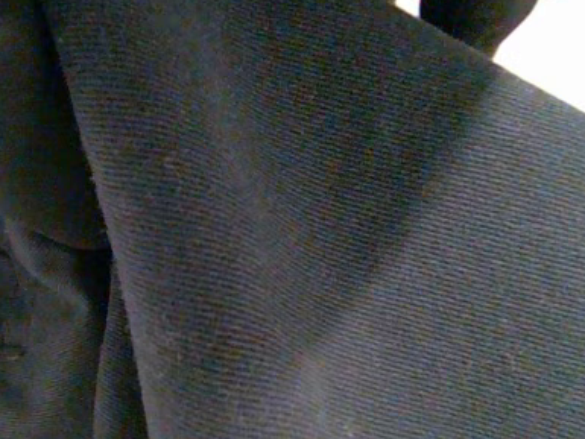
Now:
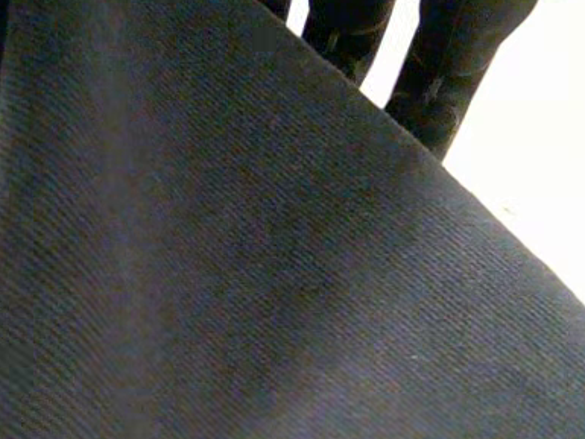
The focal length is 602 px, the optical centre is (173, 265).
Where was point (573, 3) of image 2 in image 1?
out of view
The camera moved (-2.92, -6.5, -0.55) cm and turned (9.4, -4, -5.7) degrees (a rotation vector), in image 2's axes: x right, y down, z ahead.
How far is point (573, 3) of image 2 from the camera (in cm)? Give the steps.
In image 1: out of view, so can't triangulate
Depth by eye ≈ 59.1 cm
